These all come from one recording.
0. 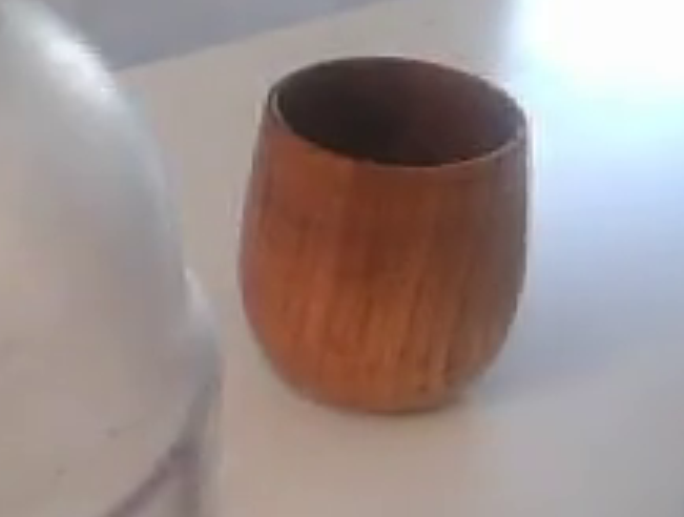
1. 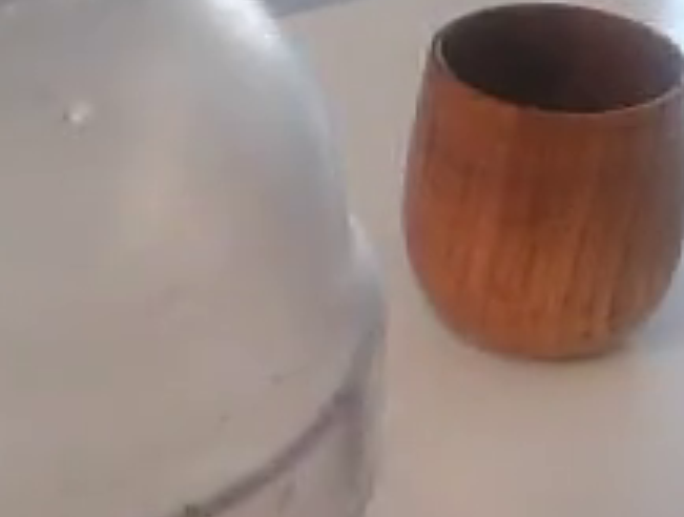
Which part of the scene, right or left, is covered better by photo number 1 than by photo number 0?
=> left
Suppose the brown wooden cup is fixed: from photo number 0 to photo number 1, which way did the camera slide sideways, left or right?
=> left
